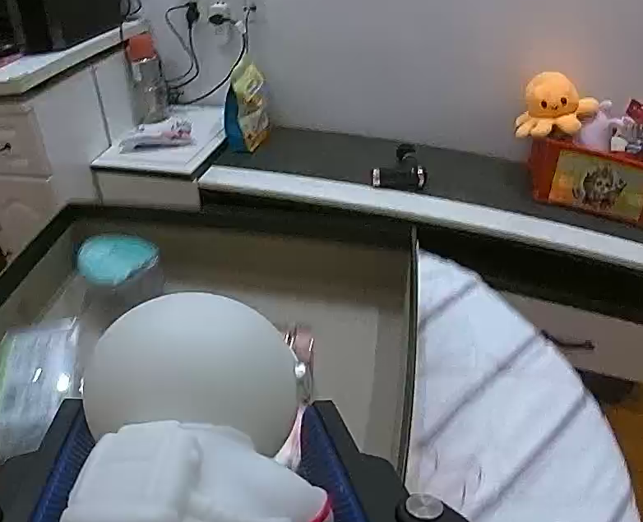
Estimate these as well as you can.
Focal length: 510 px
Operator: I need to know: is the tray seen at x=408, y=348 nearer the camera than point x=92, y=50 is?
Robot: Yes.
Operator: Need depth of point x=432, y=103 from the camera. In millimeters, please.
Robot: The depth is 1290mm.
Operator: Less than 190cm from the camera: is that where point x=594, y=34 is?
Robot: Yes.
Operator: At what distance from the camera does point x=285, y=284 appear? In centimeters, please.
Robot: I'd estimate 38.6cm.
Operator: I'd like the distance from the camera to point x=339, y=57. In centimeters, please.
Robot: Point x=339, y=57 sits about 127.9cm away.
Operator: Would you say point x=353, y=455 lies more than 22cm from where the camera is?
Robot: No.
